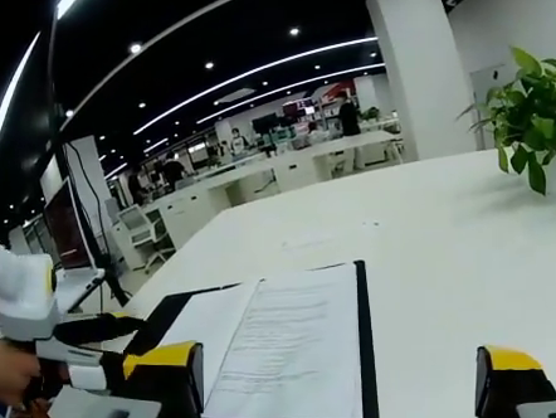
Input: How far back is the surface at column 415, row 136 relative to the surface at column 335, row 262, as seen by the camera in feet?
Output: 6.4 ft
Input: What's the distance to the surface at column 208, row 315 from the camera position in feet?
Output: 1.5 ft
Input: How far back from the lens is the surface at column 371, row 92 in feet?
Output: 18.6 ft
Input: How far back from the lens is the surface at column 401, row 195 in feet?
Output: 2.3 ft
Input: How far does the camera sit from the surface at column 196, row 217 in feet?
Output: 9.3 ft
Input: Calculate the distance from the surface at column 401, row 195 to the surface at column 415, row 136. Give it in feet.
Output: 7.0 ft
